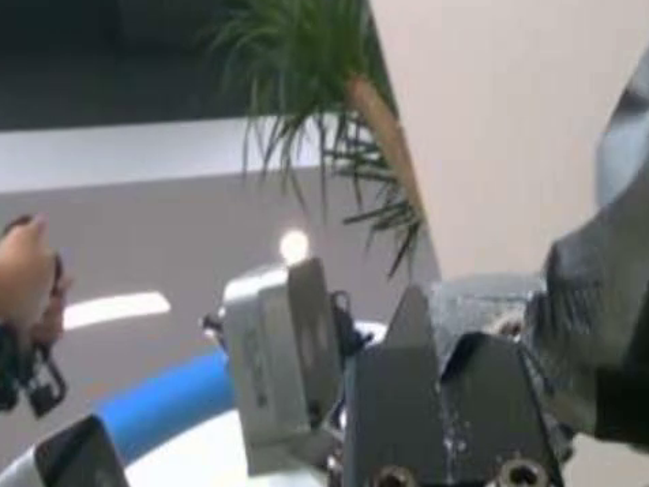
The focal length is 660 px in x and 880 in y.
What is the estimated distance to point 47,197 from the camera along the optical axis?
3.233 metres

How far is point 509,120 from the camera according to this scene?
619 millimetres

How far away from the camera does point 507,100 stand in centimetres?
62.0

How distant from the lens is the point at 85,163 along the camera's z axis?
133.84 inches

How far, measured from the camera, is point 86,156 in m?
3.431

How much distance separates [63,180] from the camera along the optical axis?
3296 mm

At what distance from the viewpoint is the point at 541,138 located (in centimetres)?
56.5

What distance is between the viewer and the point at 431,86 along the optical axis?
0.798 metres
